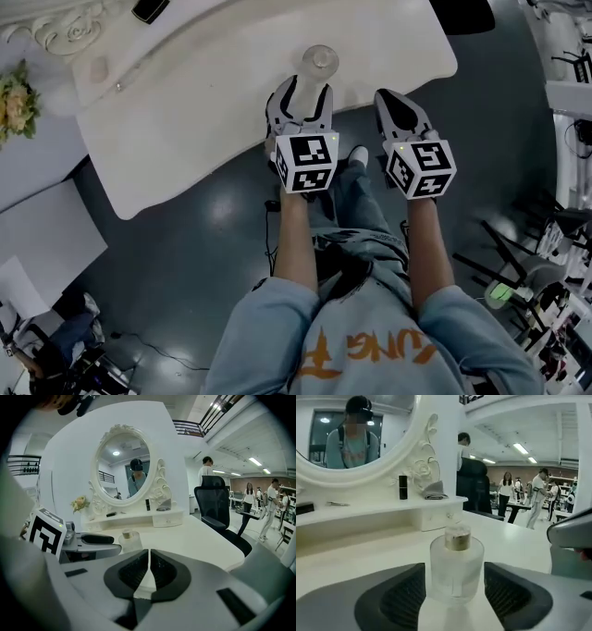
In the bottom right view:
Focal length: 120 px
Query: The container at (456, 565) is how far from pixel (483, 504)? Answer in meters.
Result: 1.080
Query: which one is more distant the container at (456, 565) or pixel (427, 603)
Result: pixel (427, 603)
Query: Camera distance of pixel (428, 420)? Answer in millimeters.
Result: 362
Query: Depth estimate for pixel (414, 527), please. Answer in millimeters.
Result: 375
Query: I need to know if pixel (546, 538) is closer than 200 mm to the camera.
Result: No.
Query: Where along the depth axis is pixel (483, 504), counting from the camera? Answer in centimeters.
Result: 111.8
